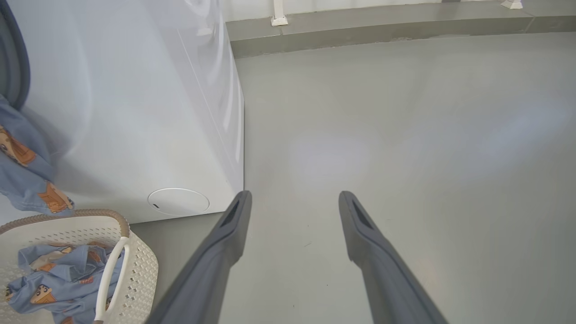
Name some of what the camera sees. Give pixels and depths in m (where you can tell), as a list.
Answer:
- low wall ledge (360,31): 0.890 m
- round service cover (178,200): 0.429 m
- garment (22,157)

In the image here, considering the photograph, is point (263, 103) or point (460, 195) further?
point (263, 103)

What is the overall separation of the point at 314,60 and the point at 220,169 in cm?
68.9

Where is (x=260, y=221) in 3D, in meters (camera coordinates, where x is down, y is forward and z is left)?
(0.127, 0.479, 0.062)

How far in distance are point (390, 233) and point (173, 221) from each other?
468 mm

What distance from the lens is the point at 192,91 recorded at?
0.27 m

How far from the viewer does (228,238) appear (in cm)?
7.2

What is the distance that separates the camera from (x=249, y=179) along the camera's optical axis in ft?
1.79

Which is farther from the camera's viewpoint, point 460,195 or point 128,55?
point 460,195

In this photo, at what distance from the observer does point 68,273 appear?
350 millimetres

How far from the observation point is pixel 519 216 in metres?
0.44

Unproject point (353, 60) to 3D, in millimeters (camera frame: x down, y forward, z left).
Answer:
(-399, 854, -250)

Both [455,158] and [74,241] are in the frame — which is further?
[455,158]

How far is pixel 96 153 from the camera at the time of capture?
0.30 metres

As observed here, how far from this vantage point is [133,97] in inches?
9.69

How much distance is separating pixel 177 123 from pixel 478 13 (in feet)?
4.39

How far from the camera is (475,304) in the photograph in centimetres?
35.7

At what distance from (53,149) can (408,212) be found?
628mm
